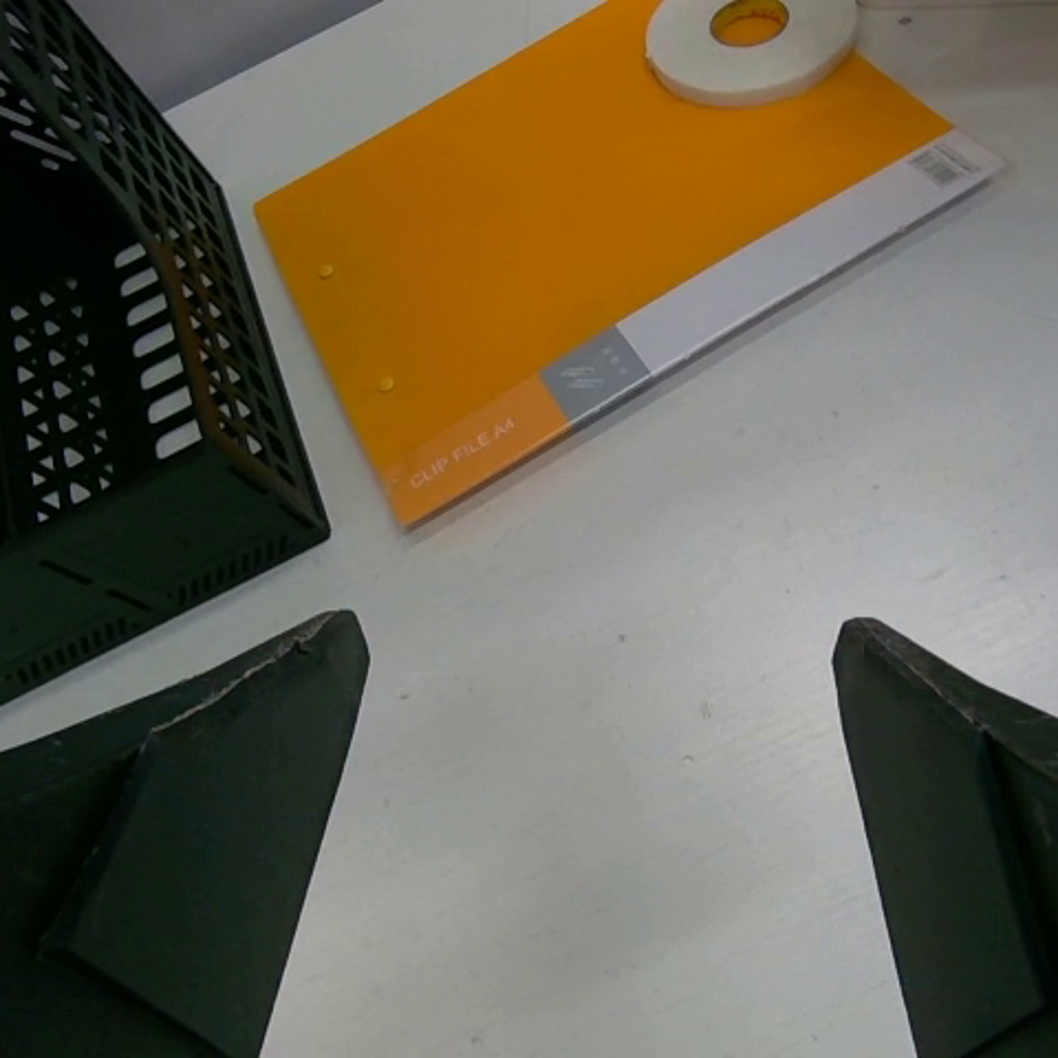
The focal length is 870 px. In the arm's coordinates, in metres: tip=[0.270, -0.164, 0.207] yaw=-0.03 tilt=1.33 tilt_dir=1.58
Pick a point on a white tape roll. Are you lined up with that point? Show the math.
White tape roll: pixel (710, 71)
Going straight down, the gripper lands at: (705, 803)
Error right in the image: about 0.018 m
Error up in the image: about 0.360 m
Image right, in the arm's axes = (cos(yaw), sin(yaw)) = (cos(-0.03), sin(-0.03)) = (1.000, -0.030)
Image up, in the arm's axes = (-sin(yaw), cos(yaw)) = (0.030, 1.000)
Move = error right * image right + error up * image up = 0.018 * (1.000, -0.030) + 0.360 * (0.030, 1.000) = (0.029, 0.359) m
Goal = tip + move = (0.270, -0.164) + (0.029, 0.359) = (0.299, 0.195) m
Length of the move = sqrt(0.029^2 + 0.359^2) = 0.360 m
Lined up (within 0.02 m)? 0.360 >= 0.02, so no
